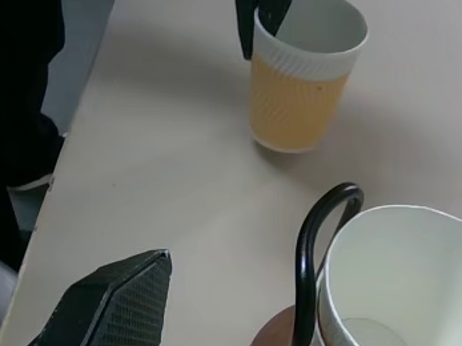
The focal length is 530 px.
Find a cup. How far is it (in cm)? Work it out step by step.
Location: (301, 65)
Edges: (253, 51), (342, 89)
Size in pixels = sqrt((342 - 253)^2 + (89 - 51)^2) = 97 px
Actual size ≈ 5.7 cm
Distance = focal length * actual size / size in pixels = 530 * 5.7 / 97 = 31.1 cm
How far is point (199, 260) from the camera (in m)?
0.30
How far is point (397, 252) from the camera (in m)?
0.21
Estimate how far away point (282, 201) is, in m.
0.34
